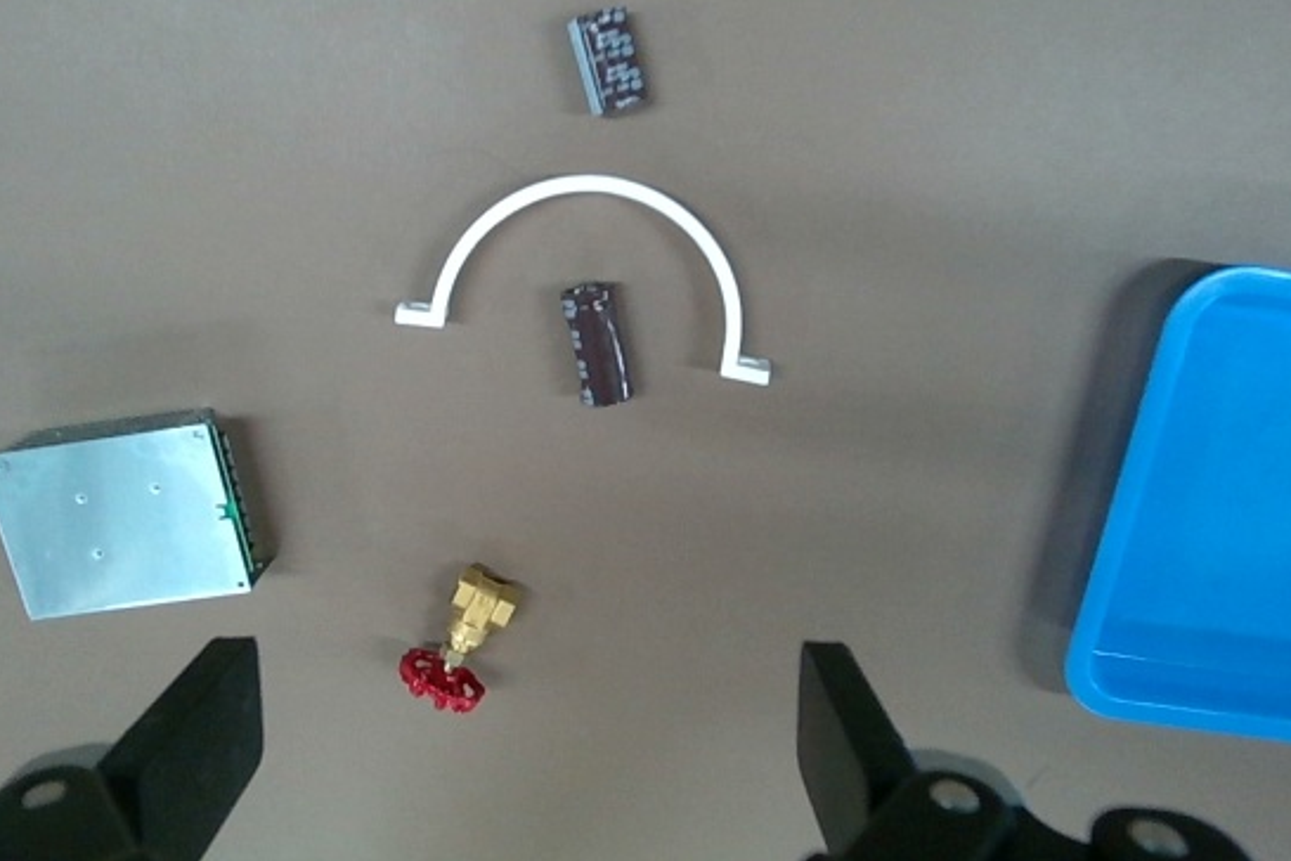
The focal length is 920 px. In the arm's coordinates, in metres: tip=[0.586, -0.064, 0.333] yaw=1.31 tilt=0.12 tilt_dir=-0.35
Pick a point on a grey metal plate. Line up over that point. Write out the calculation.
Grey metal plate: at (121, 514)
Where the gripper would land: (573, 335)
Offset right in the picture ≈ -0.245 m
Offset up in the picture ≈ -0.091 m
Picture right, in the arm's axes = (cos(yaw), sin(yaw)) = (cos(1.31), sin(1.31)) = (0.258, 0.966)
Picture up, in the arm's axes = (-sin(yaw), cos(yaw)) = (-0.966, 0.258)
Move = offset right · picture right + offset up · picture up = -0.245 · (0.258, 0.966) + (-0.091) · (-0.966, 0.258) = (0.025, -0.260) m
Goal = tip + move = (0.586, -0.064) + (0.025, -0.260) = (0.611, -0.324) m
Distance to move = √(0.025² + (-0.260)²) = 0.261 m
Lined up before moving (within 0.02 m)? 0.261 ≥ 0.02, so no
